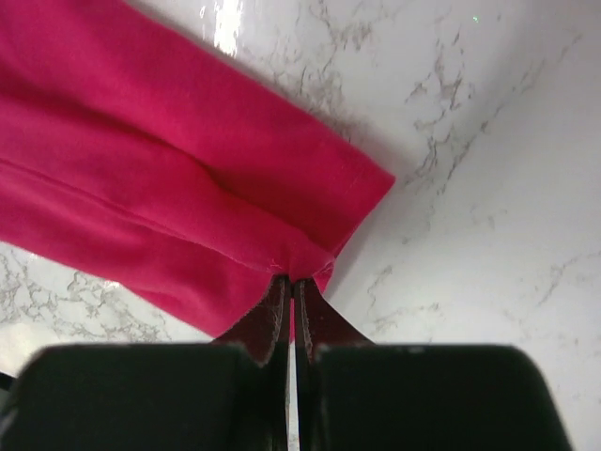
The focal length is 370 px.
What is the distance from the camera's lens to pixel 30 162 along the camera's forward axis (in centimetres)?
16.9

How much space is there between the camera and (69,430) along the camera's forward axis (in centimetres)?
3.0

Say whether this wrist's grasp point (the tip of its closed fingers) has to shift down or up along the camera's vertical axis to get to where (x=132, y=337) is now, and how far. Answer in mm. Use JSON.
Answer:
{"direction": "down", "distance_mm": 62}

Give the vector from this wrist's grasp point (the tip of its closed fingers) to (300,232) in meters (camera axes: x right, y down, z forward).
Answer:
(0.002, -0.018, 0.011)

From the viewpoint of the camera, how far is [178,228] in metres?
0.17

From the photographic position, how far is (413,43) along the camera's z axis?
0.399 feet

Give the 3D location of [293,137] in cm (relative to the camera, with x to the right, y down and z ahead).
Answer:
(-0.2, -3.5, 14.5)

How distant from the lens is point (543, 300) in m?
0.16

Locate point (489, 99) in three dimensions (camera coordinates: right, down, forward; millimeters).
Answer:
(65, -44, 125)

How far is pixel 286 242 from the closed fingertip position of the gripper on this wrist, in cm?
1.7

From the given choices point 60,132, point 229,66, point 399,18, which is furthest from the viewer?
point 60,132

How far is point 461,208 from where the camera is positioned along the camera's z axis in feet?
0.49

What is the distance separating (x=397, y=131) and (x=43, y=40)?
14.4 cm

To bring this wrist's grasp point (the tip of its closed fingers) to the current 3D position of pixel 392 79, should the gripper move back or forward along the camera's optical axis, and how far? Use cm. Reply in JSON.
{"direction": "back", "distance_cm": 2.0}

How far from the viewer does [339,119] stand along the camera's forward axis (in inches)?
5.60

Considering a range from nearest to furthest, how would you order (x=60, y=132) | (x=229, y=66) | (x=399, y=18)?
(x=399, y=18), (x=229, y=66), (x=60, y=132)

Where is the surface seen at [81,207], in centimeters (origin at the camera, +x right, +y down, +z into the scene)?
(-11.0, -1.0, 18.4)

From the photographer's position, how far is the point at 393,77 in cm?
12.9

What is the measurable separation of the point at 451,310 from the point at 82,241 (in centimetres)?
19.5

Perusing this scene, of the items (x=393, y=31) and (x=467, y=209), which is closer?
(x=393, y=31)

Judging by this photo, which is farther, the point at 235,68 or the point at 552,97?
the point at 235,68

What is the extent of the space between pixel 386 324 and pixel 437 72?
0.13 meters

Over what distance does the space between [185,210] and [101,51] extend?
0.228 ft

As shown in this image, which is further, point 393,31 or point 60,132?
point 60,132

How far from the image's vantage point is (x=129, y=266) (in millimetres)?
195

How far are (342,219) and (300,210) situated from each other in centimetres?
1.9

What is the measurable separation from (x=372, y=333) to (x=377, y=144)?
4.28 inches
